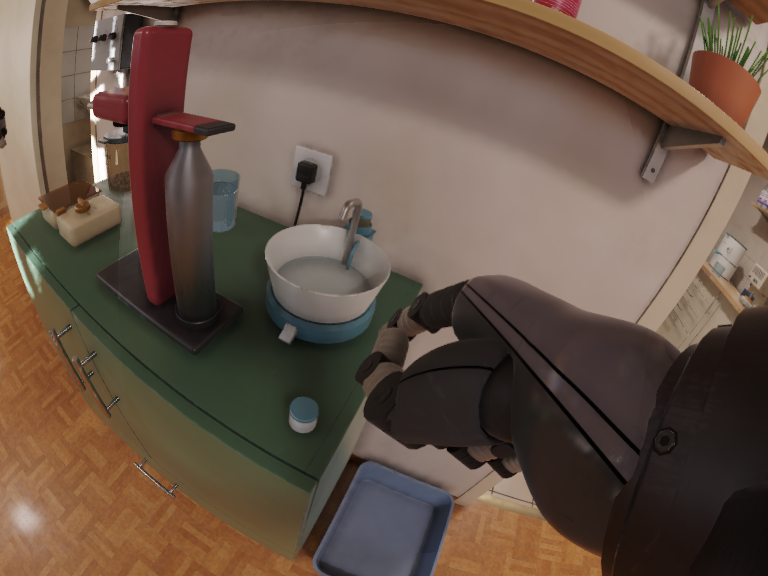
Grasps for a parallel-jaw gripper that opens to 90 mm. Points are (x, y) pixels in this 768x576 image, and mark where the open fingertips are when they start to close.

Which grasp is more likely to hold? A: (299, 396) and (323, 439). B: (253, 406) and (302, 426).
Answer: A

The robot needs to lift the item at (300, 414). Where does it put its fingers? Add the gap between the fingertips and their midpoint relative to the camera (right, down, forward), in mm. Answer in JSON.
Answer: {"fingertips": [[280, 415], [325, 423]], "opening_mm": 53, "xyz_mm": [-92, 151, 360]}

